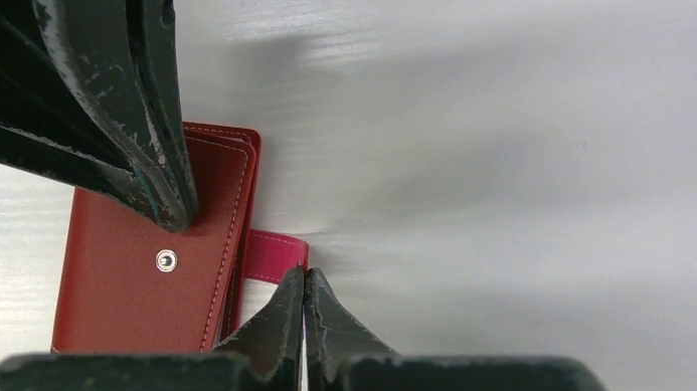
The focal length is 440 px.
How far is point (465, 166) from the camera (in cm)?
17.7
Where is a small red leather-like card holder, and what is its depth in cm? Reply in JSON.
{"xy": [152, 280], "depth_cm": 17.3}
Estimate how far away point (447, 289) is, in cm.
18.1
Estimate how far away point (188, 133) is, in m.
0.171
